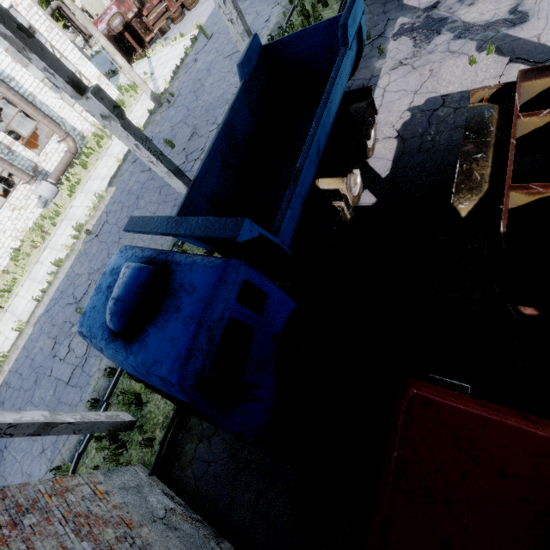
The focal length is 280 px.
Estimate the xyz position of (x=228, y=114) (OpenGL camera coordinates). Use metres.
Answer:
(-1.12, 3.85, -6.60)

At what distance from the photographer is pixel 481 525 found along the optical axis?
5.19ft

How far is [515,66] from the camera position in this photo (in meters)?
6.90

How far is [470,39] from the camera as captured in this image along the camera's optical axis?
7930mm

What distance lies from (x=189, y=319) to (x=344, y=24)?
6.19 meters

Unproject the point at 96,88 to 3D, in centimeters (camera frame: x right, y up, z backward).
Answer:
(-382, 399, -590)

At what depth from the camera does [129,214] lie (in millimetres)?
13336

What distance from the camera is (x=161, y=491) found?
642 cm

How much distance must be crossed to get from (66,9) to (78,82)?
48969 millimetres

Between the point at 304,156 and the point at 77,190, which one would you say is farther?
the point at 77,190

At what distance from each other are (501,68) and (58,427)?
45.3 feet

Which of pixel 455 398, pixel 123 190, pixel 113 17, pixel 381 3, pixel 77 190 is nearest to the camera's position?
pixel 455 398

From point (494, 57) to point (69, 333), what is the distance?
1692cm

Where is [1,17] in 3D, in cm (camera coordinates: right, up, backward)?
(-486, 457, -488)

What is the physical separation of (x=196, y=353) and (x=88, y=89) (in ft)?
21.4

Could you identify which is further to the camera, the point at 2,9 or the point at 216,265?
the point at 2,9

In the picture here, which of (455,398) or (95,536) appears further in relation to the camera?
(95,536)

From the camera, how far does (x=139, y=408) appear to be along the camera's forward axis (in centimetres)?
793

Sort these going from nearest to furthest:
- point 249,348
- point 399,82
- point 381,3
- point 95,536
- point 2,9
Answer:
1. point 249,348
2. point 95,536
3. point 2,9
4. point 399,82
5. point 381,3

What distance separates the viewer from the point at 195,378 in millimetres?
3213

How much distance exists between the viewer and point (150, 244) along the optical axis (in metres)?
11.4

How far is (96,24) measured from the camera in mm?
25953

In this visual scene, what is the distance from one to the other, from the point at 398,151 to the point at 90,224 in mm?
15276
